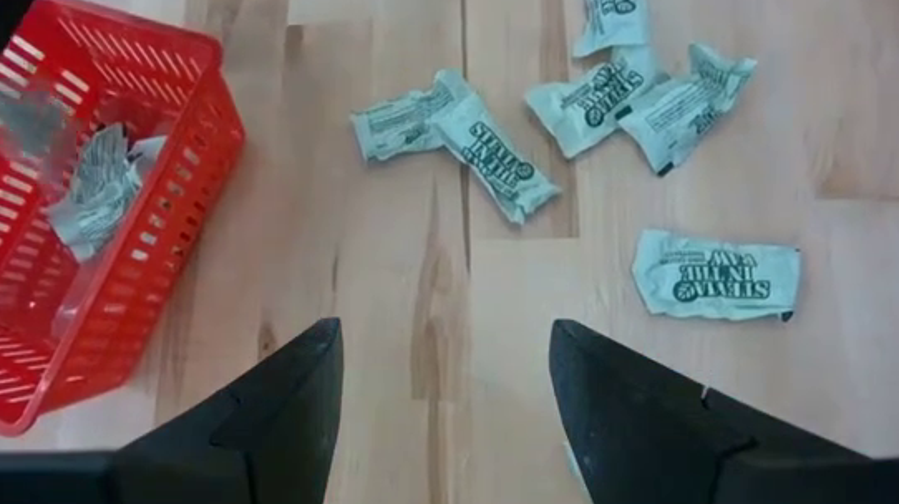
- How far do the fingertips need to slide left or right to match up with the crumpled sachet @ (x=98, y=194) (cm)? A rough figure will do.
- Left 14 centimeters.
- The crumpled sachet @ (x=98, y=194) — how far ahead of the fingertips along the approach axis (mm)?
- Roughly 130 millimeters.
